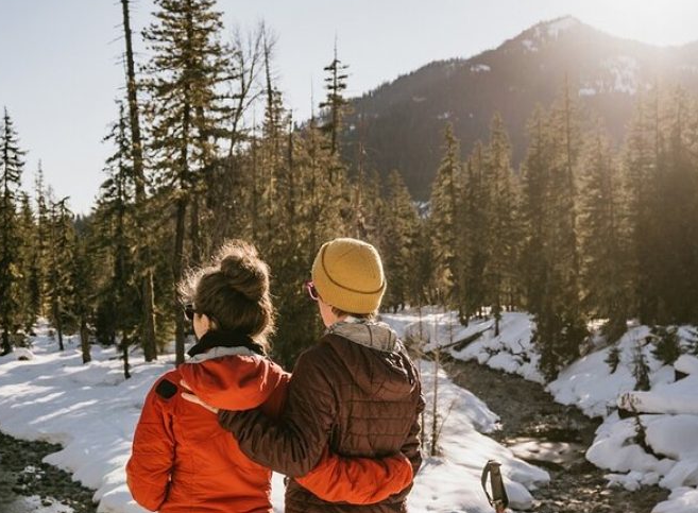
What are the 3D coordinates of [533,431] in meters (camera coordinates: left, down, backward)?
(-6.02, 5.71, -20.31)

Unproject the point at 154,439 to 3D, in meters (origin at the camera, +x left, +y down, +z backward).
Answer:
(0.80, 0.75, -2.56)

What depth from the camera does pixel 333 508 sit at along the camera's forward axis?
8.74 ft

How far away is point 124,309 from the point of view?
90.8 ft

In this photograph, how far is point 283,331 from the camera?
18.3 meters

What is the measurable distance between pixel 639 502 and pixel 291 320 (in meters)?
10.0

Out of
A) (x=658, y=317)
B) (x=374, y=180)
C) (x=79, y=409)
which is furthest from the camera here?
(x=374, y=180)

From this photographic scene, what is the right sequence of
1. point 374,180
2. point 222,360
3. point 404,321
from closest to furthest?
1. point 222,360
2. point 404,321
3. point 374,180

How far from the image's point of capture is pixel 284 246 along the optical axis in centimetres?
1948

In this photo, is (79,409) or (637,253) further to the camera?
(637,253)

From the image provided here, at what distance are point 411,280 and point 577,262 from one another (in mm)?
20021

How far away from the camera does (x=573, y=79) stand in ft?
126

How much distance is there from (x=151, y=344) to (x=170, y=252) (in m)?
5.15

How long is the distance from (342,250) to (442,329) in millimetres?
39407

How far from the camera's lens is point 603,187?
3194 centimetres

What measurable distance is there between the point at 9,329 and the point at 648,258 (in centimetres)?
3505

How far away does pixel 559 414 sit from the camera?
73.7 feet

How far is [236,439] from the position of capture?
8.22 ft

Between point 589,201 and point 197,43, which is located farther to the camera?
point 589,201

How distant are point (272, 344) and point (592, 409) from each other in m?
11.8

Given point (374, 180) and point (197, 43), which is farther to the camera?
point (374, 180)

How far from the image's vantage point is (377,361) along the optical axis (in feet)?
8.62

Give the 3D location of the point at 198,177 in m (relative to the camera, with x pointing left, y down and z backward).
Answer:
(5.06, -2.64, -20.87)
